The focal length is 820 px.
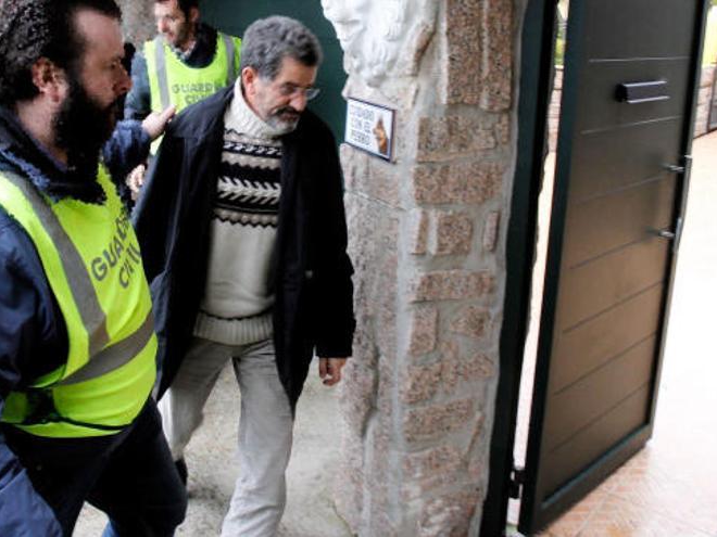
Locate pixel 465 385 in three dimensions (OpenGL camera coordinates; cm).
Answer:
(37, -41, -285)

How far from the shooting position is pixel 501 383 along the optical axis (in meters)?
2.92

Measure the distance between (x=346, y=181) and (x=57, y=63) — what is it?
4.70ft

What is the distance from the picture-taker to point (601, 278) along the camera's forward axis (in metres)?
3.15

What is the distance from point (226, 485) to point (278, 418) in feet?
3.29

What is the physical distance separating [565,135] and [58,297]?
5.91 ft

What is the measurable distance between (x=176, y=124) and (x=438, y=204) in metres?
0.86

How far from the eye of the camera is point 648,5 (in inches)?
114

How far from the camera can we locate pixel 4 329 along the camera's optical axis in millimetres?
1471

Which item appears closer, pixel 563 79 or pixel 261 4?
pixel 563 79

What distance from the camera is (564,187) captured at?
2780 millimetres

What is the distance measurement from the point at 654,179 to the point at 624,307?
53 cm

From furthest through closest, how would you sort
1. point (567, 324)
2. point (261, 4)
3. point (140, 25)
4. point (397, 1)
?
point (140, 25), point (261, 4), point (567, 324), point (397, 1)

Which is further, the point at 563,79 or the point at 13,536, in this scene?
the point at 563,79

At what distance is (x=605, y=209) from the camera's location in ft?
9.97

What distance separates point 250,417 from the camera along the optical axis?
2.76 m

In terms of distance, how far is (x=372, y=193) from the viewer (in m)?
2.72

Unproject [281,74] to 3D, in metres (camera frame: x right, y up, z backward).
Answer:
(-0.23, 0.58, -2.42)

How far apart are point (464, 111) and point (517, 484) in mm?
1504

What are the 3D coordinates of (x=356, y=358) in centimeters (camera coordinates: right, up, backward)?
(-1, -32, -294)

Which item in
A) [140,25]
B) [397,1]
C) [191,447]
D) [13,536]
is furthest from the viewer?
[140,25]

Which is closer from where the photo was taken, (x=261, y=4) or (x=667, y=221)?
(x=667, y=221)

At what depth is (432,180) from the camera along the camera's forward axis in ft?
8.20
